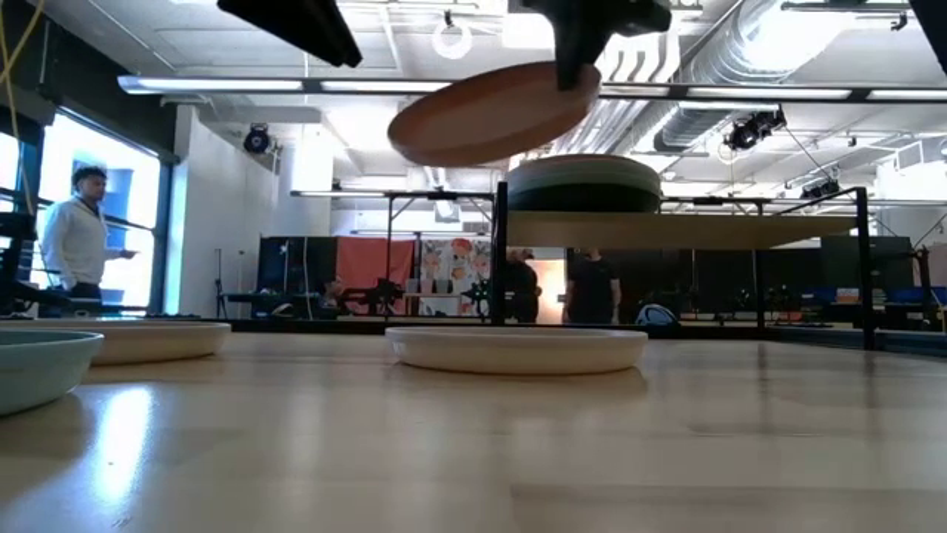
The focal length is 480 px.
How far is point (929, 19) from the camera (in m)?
0.401
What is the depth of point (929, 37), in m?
0.406
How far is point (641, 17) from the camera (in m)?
0.476
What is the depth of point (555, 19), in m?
0.441
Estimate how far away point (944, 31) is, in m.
0.393
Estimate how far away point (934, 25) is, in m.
0.399
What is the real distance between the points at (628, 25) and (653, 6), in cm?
6.2
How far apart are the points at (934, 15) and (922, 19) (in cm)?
1.0
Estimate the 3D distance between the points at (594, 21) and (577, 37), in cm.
1.9
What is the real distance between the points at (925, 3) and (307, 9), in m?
0.493
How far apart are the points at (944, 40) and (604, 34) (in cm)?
27.2
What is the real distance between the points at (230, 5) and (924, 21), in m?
0.544
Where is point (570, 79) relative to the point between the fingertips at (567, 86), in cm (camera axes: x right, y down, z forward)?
0.1, -0.3, -1.0
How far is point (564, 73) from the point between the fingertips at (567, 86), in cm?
1.2
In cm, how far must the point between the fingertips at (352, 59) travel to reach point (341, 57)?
1.7
